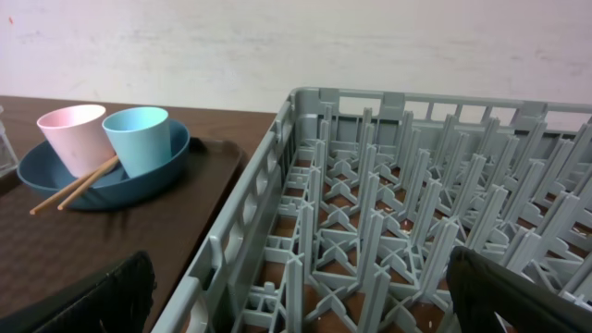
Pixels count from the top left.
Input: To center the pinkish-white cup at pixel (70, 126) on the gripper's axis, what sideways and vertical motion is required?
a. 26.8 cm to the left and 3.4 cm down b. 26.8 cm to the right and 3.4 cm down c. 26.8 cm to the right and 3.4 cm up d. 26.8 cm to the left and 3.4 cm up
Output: a
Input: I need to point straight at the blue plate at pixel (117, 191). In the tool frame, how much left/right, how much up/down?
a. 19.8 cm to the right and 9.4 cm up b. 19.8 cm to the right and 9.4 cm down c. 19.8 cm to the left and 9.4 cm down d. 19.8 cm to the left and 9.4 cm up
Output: c
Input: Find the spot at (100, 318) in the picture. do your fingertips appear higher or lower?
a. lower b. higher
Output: b
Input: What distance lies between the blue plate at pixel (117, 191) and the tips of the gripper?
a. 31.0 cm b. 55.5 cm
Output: a
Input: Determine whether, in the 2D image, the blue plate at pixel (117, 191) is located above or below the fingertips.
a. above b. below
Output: a
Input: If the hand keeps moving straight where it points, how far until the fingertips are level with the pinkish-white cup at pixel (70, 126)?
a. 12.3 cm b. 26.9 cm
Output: b
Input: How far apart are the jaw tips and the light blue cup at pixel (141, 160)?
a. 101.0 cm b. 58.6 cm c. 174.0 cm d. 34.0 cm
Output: d
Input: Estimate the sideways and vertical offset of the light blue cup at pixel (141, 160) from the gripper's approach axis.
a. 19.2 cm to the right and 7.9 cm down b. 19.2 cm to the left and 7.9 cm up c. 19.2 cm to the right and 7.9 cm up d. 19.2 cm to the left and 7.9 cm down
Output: d
